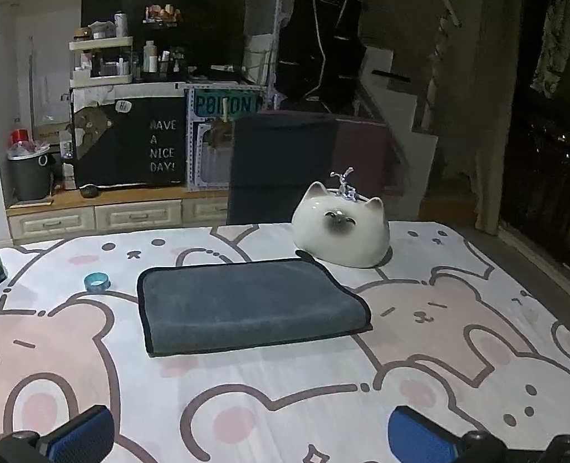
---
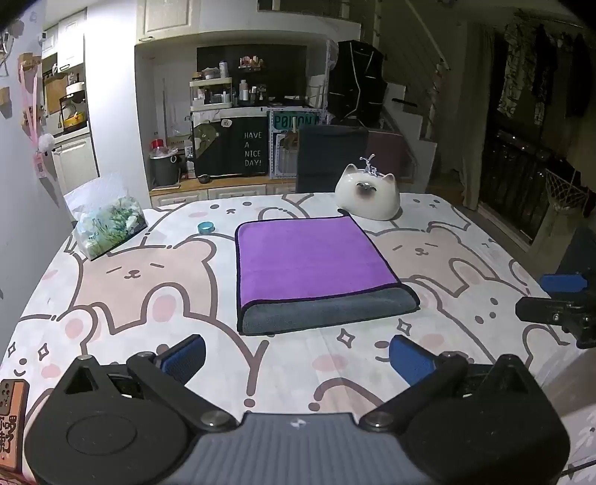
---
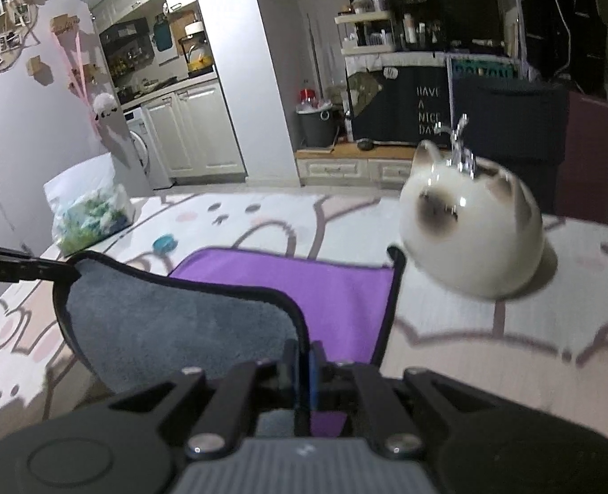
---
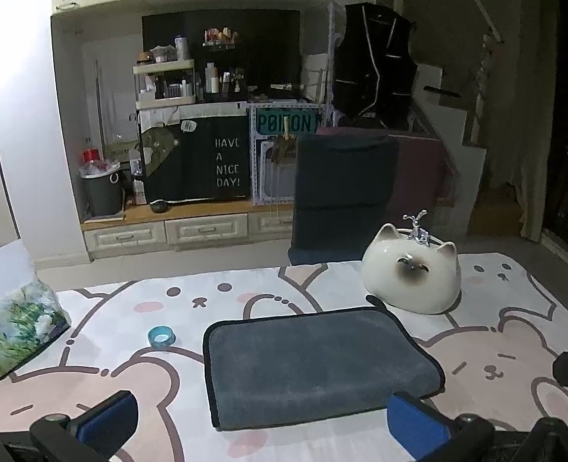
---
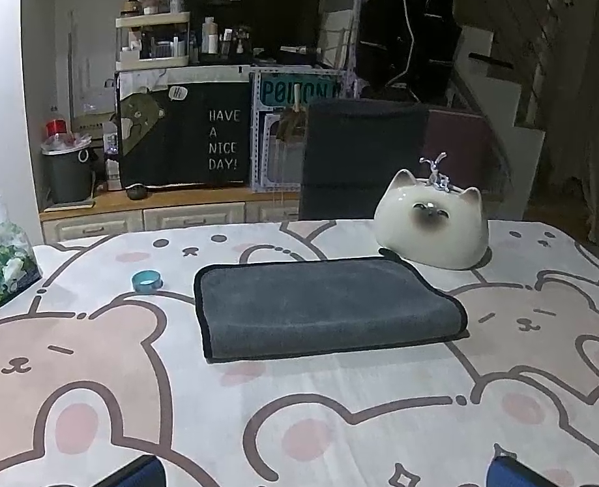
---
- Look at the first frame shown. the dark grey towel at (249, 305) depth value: 56.0 centimeters
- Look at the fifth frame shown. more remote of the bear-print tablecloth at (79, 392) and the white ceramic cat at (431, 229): the white ceramic cat
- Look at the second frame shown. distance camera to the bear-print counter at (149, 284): 46.6 centimeters
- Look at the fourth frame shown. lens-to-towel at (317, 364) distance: 47.2 centimeters
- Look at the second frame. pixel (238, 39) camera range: 165.5 centimeters
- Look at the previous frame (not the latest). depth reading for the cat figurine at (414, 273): 57.4 centimeters
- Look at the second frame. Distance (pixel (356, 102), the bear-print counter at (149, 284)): 206.8 centimeters
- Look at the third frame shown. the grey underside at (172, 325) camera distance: 19.1 centimeters
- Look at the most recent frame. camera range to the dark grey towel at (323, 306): 56.7 centimeters
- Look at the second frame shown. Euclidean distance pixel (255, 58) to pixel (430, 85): 152.8 centimeters
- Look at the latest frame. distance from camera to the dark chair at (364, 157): 143.6 centimeters
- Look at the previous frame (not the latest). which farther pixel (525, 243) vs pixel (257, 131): pixel (525, 243)
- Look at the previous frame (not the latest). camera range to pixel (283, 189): 222.4 centimeters
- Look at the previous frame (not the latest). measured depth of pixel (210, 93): 199.3 centimeters
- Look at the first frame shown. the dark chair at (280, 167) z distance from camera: 144.6 centimeters
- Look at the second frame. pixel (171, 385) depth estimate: 7.3 centimeters
